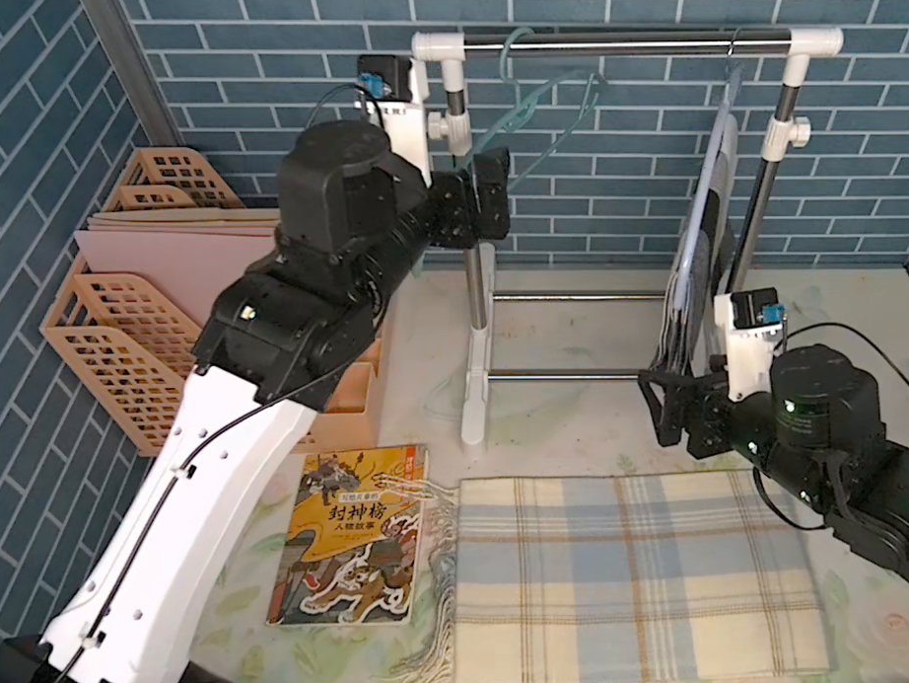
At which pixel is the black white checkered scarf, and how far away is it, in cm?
(705, 223), 76.8 cm
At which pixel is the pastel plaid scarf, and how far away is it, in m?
(538, 578), 0.882 m
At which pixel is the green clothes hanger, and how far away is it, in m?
(492, 140), 0.783 m
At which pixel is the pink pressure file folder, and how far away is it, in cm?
(202, 263), 87.8 cm
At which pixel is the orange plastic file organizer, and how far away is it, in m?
(113, 356), 0.835 m
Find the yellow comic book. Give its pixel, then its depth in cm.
(351, 557), 90.0 cm
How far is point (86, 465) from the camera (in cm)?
89.2
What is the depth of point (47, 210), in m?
0.820
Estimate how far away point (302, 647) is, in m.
0.848
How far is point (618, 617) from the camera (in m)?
0.849
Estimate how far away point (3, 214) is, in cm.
75.3
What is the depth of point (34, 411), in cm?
79.6
